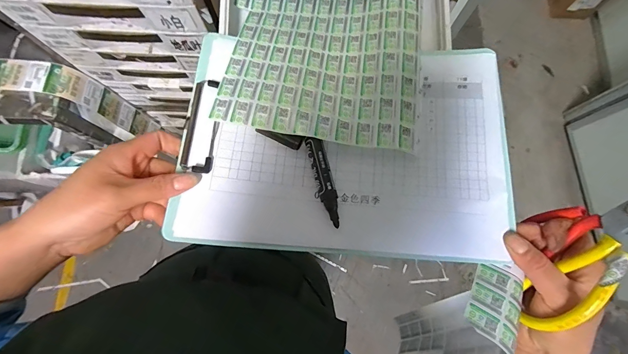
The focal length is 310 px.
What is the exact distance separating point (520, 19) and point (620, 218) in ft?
3.592

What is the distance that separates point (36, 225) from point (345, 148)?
0.262 metres

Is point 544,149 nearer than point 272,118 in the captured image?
No

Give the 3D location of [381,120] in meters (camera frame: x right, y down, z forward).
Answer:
(0.065, -0.055, 0.303)

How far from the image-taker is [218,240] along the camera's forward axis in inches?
11.14

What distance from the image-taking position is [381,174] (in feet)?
0.998

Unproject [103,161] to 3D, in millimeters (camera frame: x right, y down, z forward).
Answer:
(-174, -13, 259)

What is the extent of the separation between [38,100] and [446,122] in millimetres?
644

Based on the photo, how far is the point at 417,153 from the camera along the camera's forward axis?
0.308 metres

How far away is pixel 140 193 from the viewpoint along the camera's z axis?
265 millimetres

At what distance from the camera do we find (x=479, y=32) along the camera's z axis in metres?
1.629

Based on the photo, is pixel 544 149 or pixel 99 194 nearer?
pixel 99 194

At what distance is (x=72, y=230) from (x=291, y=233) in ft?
0.581

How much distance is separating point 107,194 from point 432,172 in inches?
11.19

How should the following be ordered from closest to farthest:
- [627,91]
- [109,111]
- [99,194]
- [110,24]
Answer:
[99,194], [110,24], [109,111], [627,91]

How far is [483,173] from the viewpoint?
295 millimetres

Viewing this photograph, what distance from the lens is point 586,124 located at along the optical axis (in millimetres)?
1392

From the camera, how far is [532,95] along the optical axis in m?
1.624

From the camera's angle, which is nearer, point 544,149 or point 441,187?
point 441,187

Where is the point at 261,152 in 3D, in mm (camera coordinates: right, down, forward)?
(-51, -25, 309)

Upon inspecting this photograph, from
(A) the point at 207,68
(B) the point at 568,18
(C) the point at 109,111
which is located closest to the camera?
(A) the point at 207,68

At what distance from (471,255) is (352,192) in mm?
118

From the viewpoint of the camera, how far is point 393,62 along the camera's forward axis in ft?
1.058
